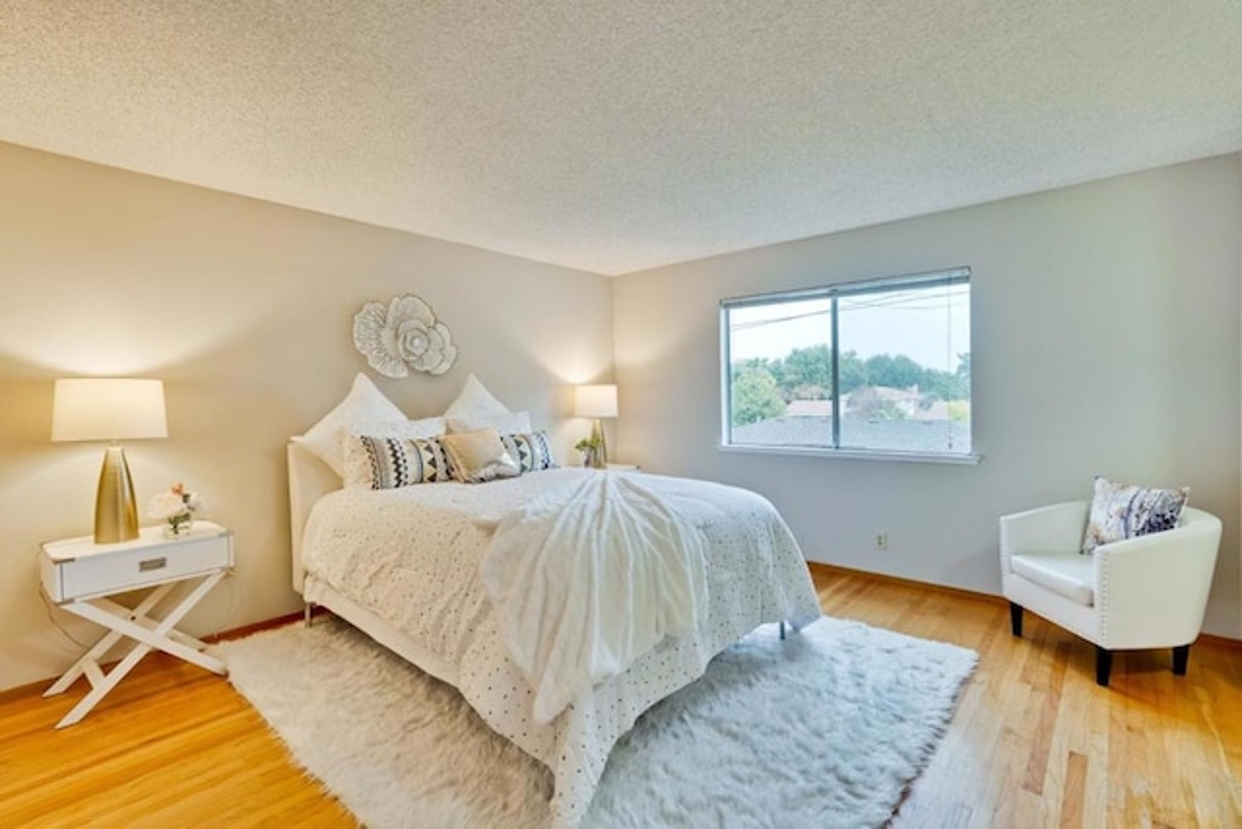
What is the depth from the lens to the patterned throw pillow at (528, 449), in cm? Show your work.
Opposite edges: (501, 435), (555, 465)
Real span parallel to the image plane ≈ 41.6 cm
Span in pixels = √((555 - 501)² + (465 - 435)²) = 62 px
Focal length ≈ 570 px
Depth = focal length · real span / span in pixels = 570 · 41.6 / 62 = 382.5 cm
